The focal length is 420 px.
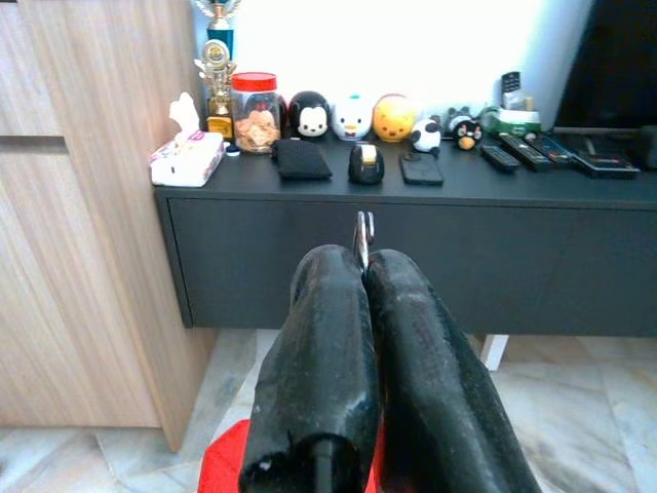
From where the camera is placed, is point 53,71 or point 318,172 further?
point 318,172

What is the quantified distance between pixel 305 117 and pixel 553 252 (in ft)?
2.029

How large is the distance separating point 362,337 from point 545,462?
1.092 meters

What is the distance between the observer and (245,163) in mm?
868

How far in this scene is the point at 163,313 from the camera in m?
0.814

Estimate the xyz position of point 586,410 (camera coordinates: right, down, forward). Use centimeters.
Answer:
(65.9, 42.4, 102.3)

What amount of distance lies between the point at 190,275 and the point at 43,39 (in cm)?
49.0

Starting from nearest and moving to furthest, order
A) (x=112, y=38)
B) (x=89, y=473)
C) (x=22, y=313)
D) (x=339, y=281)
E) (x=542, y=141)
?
(x=339, y=281) → (x=112, y=38) → (x=22, y=313) → (x=89, y=473) → (x=542, y=141)

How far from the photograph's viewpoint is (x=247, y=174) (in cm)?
83.1

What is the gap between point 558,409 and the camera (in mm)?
1026

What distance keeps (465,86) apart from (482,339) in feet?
2.300

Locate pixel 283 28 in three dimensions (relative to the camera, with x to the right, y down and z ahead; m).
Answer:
(-0.098, -0.508, 0.974)

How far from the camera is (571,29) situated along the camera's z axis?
97.1 cm

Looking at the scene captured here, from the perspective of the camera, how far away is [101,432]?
3.066 ft

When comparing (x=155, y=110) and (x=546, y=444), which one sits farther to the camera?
(x=546, y=444)

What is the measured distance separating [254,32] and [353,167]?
1.493ft

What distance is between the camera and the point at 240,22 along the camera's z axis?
968mm

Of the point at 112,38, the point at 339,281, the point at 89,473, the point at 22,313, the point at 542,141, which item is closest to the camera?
the point at 339,281

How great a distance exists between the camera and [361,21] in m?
0.966

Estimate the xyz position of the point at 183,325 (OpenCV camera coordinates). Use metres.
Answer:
(-0.314, 0.185, 0.910)

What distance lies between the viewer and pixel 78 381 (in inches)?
30.72

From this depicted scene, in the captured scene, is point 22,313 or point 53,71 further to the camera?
point 22,313

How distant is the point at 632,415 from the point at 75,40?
1377mm
